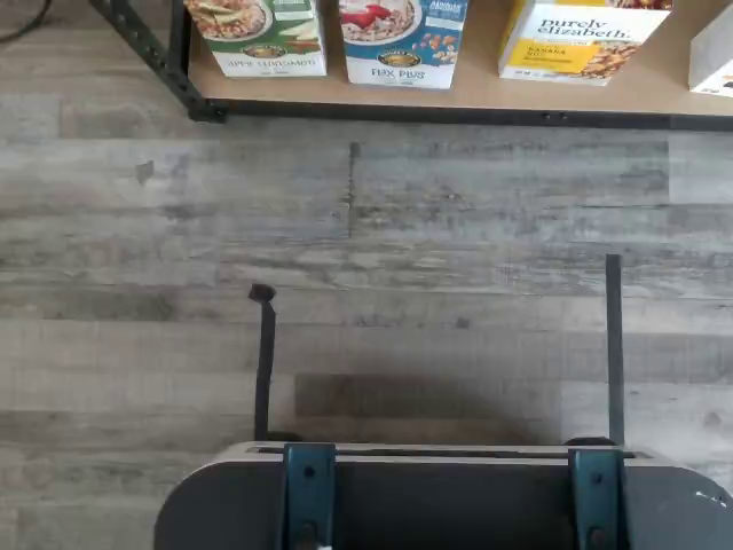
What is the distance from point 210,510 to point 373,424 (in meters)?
0.351

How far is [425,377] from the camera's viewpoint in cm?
91.2

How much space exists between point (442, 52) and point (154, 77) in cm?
42.6

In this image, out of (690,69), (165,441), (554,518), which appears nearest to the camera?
(554,518)

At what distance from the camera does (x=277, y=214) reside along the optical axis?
93.1 centimetres

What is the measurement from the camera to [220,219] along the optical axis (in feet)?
3.063

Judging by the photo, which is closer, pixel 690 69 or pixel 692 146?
pixel 690 69

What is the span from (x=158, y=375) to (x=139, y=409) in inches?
2.04

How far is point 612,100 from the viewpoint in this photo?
0.855m

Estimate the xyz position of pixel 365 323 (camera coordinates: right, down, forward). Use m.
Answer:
(-0.014, 0.048, 0.918)

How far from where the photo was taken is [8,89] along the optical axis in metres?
0.959

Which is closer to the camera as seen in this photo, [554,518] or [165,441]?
[554,518]

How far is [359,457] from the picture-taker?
0.605 meters

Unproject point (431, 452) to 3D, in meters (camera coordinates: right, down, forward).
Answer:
(0.051, 0.151, 0.635)

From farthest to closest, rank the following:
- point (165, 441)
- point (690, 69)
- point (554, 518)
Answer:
1. point (165, 441)
2. point (690, 69)
3. point (554, 518)

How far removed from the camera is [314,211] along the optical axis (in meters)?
0.929

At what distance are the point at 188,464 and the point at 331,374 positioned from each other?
0.733 ft

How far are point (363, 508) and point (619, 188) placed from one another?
56.9 cm

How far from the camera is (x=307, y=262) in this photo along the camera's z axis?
92.5 centimetres

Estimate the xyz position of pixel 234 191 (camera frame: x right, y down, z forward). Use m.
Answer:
(-0.192, -0.129, 0.935)

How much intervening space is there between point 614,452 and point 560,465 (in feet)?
0.151

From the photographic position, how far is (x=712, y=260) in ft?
2.999

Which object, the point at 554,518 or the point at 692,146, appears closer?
the point at 554,518
